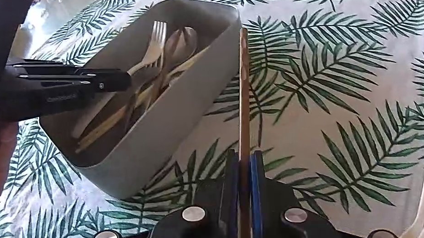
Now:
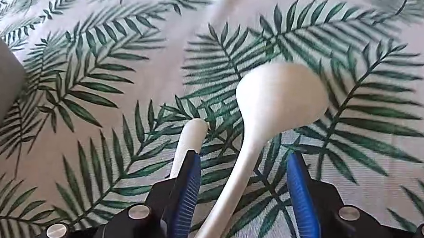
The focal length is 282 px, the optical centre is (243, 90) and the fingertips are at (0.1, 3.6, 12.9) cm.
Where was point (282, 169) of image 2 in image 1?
out of view
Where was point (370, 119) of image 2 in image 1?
out of view
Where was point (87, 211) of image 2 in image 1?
[356, 179]
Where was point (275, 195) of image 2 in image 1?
out of view
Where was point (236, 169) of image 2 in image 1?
out of view
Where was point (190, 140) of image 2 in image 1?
out of view
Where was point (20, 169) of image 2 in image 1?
[265, 137]
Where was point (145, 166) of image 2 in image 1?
[402, 149]
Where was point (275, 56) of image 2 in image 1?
out of view
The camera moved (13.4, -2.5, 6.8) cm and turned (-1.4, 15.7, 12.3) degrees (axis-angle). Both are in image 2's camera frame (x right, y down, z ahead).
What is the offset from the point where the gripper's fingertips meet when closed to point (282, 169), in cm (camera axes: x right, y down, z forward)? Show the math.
Match in image 1: out of view, so can't triangulate
Estimated depth ≈ 14.6 cm
Right of the camera = (x − centre x) × depth ÷ focal length = (282 − 243) × 14.6 ÷ 282 = 2.0 cm
Down from the camera = (y − centre y) × depth ÷ focal length = (169 − 90) × 14.6 ÷ 282 = 4.1 cm
From the fingertips = (right, down, depth) − fingertips = (2.0, 4.1, 14.6) − (0.1, 3.6, 12.9) = (1.9, 0.5, 1.7) cm
Would closing now pinch that exact spot? maybe
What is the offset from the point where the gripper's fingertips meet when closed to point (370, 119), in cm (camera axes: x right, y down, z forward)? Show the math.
Match in image 1: out of view, so can't triangulate
Estimated depth ≈ 15.9 cm
Right of the camera ≈ 7.8 cm
Down from the camera ≈ 1.7 cm
From the fingertips = (right, down, depth) − fingertips = (7.8, 1.7, 15.9) − (0.1, 3.6, 12.9) = (7.7, -1.9, 3.0) cm
Would closing now pinch that exact spot? no
